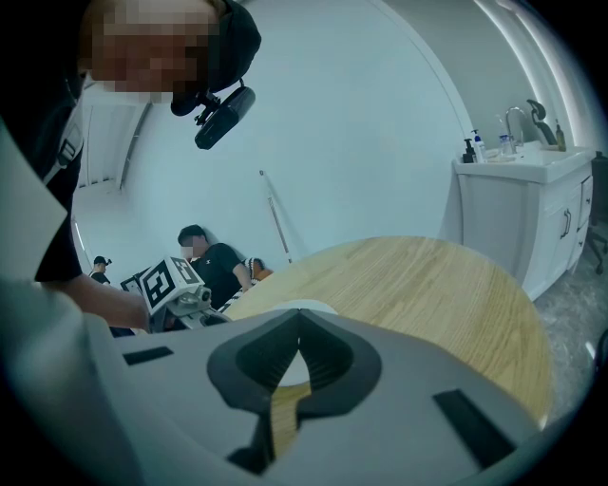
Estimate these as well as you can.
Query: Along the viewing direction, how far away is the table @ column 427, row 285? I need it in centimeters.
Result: 17.1 cm
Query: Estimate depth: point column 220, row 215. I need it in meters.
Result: 1.018 m
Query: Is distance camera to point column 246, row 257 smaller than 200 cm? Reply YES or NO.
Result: YES
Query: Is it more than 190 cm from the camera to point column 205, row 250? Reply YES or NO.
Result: NO
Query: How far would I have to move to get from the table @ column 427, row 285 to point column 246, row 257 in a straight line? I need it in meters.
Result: 1.126 m
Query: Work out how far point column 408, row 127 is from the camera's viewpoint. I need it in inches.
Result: 18.8 in
